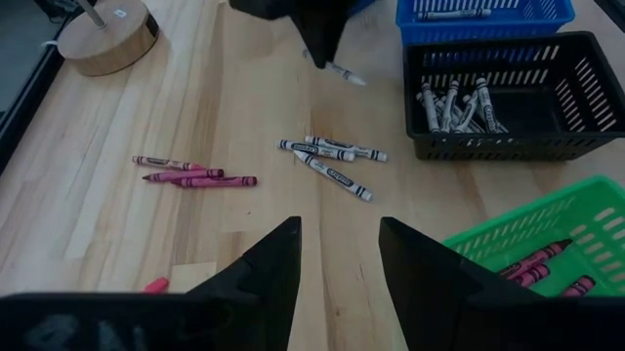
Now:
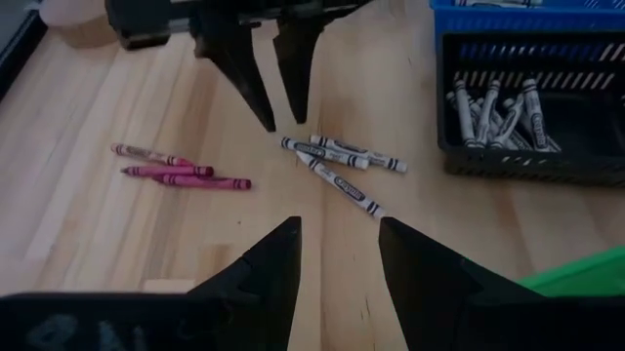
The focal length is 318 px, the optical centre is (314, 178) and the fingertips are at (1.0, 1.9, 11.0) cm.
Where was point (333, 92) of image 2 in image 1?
[321, 100]
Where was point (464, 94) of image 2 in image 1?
[429, 93]
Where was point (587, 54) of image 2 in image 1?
[523, 55]
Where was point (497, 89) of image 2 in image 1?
[456, 88]
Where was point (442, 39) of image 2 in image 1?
[408, 50]
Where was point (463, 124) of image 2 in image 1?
[429, 118]
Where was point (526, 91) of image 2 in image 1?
[479, 87]
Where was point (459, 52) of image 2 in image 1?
[423, 60]
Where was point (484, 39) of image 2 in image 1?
[443, 48]
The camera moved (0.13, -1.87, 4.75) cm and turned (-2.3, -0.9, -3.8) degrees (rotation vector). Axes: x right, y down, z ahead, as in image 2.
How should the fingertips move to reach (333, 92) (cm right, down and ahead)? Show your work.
In image 1: (321, 100)
Lens distortion: small
Corrected for the turn = (321, 100) rotated by (2.3, 0.9, 3.8) degrees = (332, 87)
Shift in y = 87 - 92 = -5 px, too small to triangulate
Depth ≈ 29.9 cm
Right of the camera = (x - centre x) * depth / focal length = (333 - 314) * 29.9 / 318 = 1.8 cm
Down from the camera = (y - centre y) * depth / focal length = (92 - 178) * 29.9 / 318 = -8.1 cm
From the fingertips = (right, down, depth) - fingertips = (1.8, -8.1, 29.9) - (1.0, 1.9, 11.0) = (0.8, -10.0, 18.9) cm
Between the fingers? no
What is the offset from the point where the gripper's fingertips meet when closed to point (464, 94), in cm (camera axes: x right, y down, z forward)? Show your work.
In image 1: (429, 93)
Lens distortion: small
Corrected for the turn = (429, 93) rotated by (2.3, 0.9, 3.8) degrees = (442, 87)
Shift in x = 442 - 464 = -22 px
Pixels from centre = 442 - 314 = 128 px
Depth = (focal length * move right - pixels from centre * move ahead) / shift = (318 * 0.13 - 128 * 4.75) / (-22) = (41.34 - 608) / (-22) = -566.66 / (-22) = 25.8 cm
Right of the camera ≈ 12.3 cm
Down from the camera ≈ -6.9 cm
From the fingertips = (right, down, depth) - fingertips = (12.3, -6.9, 25.8) - (1.0, 1.9, 11.0) = (11.3, -8.8, 14.8) cm
Between the fingers? no
